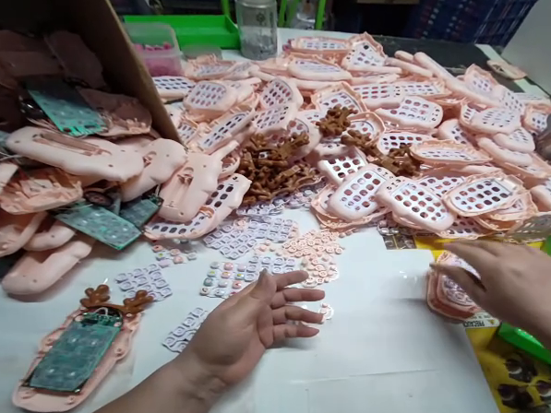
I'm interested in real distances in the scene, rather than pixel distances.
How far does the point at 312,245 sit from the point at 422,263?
149 millimetres

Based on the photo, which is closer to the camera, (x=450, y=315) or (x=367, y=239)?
(x=450, y=315)

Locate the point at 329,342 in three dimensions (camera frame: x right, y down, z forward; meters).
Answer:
(0.056, 0.187, 0.273)

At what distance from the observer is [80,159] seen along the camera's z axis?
355mm

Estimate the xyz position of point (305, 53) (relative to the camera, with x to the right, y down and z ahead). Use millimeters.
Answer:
(62, -353, 613)

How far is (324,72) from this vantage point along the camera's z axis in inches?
21.31

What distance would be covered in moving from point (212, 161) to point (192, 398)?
12.63 inches

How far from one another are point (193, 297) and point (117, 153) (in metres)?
0.230

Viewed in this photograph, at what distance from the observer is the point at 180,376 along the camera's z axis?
19.9cm

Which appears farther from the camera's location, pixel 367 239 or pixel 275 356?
pixel 367 239

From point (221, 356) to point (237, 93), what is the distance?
455 mm

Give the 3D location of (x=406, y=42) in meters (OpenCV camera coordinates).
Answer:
(0.358, -0.561, 0.874)

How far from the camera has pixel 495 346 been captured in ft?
0.859

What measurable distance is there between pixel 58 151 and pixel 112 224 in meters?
0.104

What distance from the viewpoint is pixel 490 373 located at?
244mm

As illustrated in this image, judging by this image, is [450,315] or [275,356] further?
[450,315]

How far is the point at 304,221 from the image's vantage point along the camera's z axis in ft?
1.322

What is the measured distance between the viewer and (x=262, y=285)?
0.731ft

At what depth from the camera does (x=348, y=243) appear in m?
0.375

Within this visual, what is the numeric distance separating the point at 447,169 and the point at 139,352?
48.4cm

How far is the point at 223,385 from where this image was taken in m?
0.212
